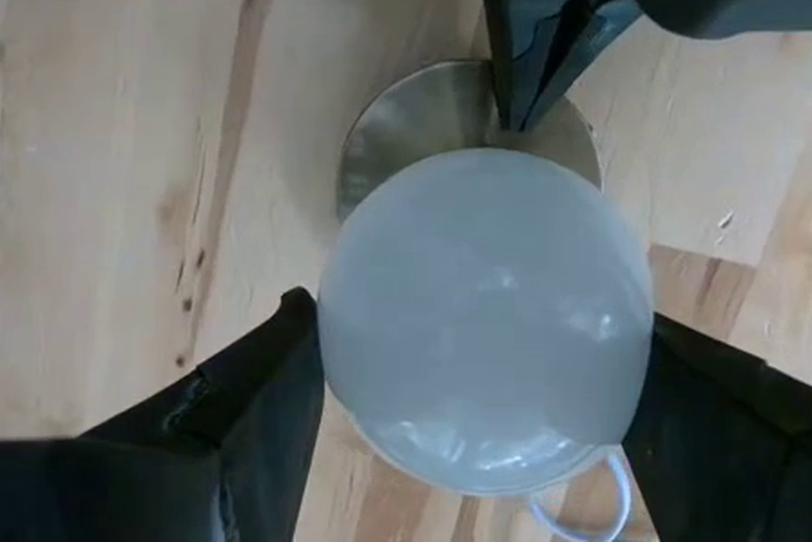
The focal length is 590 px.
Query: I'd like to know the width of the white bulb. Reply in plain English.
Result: The white bulb measures 0.05 metres across.
